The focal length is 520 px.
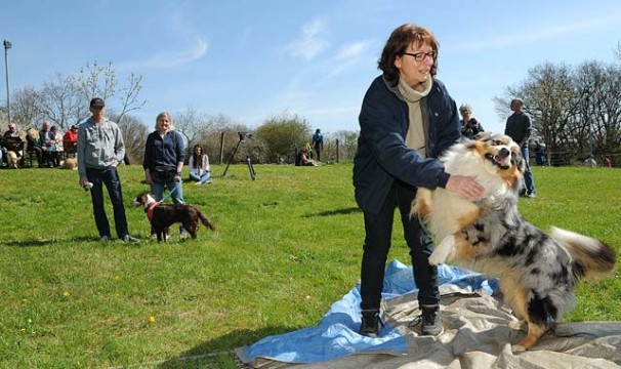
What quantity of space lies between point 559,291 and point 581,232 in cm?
539

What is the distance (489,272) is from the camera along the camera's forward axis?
353 cm

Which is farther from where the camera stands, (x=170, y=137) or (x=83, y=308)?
(x=170, y=137)

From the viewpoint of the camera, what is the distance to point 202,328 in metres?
4.15

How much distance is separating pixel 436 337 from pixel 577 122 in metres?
43.2

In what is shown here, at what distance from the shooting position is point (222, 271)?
582cm

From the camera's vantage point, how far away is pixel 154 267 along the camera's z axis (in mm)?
6039

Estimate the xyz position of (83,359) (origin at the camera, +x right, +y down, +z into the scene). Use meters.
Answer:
(-1.56, 1.20, 3.58)

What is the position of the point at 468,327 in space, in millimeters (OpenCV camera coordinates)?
(1143, 1032, 3752)

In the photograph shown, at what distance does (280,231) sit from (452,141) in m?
4.97

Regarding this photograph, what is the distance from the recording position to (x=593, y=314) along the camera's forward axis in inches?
170

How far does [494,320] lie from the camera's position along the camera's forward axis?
154 inches

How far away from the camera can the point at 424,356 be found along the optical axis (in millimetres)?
3273

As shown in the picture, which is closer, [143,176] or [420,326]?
[420,326]

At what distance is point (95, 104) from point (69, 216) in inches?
128

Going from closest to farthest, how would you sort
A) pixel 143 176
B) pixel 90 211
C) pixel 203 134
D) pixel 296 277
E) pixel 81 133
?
pixel 296 277 < pixel 81 133 < pixel 90 211 < pixel 143 176 < pixel 203 134

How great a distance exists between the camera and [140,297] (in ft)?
16.3

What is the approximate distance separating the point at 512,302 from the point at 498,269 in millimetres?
253

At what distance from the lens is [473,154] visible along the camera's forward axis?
3.38m

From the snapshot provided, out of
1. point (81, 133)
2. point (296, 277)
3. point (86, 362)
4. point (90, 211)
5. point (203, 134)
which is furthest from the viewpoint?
point (203, 134)

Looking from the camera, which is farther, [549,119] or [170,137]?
[549,119]

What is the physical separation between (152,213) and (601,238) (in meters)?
6.46

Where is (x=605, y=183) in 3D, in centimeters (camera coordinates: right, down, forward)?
(900, -2, 1588)
